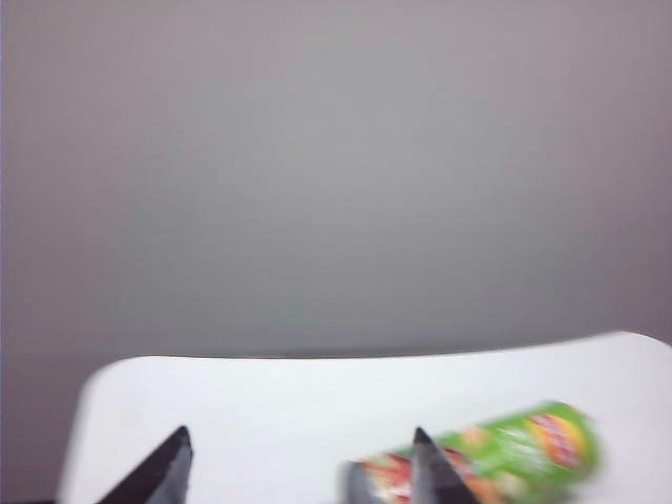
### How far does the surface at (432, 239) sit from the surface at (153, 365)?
Around 0.551 m, point to point.

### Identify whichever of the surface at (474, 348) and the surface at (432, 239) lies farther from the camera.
The surface at (474, 348) is farther.

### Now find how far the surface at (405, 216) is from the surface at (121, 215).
Looks like 0.457 m.

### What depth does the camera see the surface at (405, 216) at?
Its depth is about 0.835 m.

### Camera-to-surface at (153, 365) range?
Estimated at 0.466 m.

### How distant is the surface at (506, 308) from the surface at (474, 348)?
I'd say 0.117 m.

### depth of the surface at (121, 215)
Approximately 0.714 m.

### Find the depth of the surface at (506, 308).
Maybe 0.999 m.

